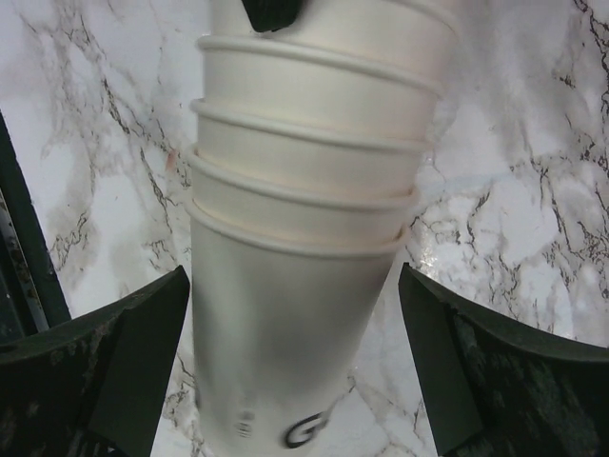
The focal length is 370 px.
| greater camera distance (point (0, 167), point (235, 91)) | Point (0, 167) |
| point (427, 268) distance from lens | 192 mm |
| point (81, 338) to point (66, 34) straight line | 186 mm |
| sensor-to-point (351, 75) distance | 99 mm |
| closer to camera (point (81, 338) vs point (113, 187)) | Point (81, 338) |
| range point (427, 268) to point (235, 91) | 133 mm |
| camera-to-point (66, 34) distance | 195 mm |
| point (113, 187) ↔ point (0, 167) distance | 74 mm |
